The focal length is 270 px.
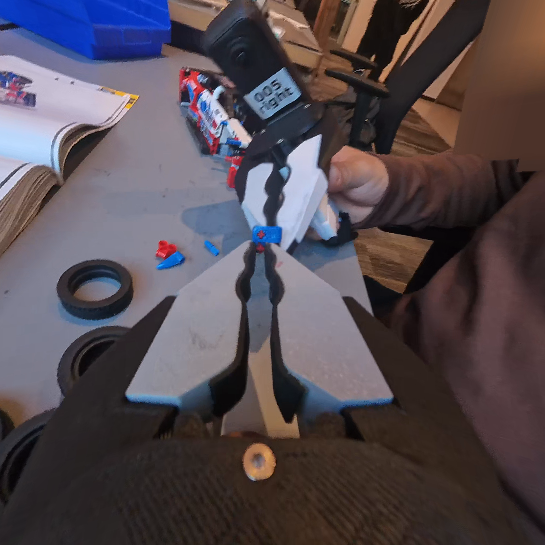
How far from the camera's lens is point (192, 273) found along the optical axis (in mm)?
221

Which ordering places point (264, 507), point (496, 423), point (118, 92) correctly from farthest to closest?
point (118, 92)
point (496, 423)
point (264, 507)

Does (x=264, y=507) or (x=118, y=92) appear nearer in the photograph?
(x=264, y=507)

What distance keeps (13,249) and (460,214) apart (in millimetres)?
438

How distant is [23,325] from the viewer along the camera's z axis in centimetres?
15.7

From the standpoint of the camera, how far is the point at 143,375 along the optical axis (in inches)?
2.67

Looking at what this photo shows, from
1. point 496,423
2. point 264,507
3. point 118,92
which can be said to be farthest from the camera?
point 118,92

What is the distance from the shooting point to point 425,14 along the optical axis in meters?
4.480

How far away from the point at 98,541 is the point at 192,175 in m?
0.322

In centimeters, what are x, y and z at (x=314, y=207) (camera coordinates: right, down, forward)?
(2.6, -4.1, 17.2)

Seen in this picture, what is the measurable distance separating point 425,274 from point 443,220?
17.8 centimetres

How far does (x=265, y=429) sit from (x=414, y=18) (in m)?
3.433

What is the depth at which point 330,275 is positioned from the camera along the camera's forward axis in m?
0.270

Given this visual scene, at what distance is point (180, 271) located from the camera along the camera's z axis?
0.219 m

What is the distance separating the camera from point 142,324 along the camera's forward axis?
82mm

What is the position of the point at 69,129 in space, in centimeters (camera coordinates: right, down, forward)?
(-18.5, -13.0, 24.1)

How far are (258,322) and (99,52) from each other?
0.571 m

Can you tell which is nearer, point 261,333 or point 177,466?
point 177,466

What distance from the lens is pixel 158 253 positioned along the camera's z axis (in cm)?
21.6

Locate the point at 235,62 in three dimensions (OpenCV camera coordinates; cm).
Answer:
(-2.8, -15.5, 19.9)

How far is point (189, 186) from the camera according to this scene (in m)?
0.299

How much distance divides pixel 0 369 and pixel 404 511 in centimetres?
19.2

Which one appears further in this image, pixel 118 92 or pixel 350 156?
pixel 118 92
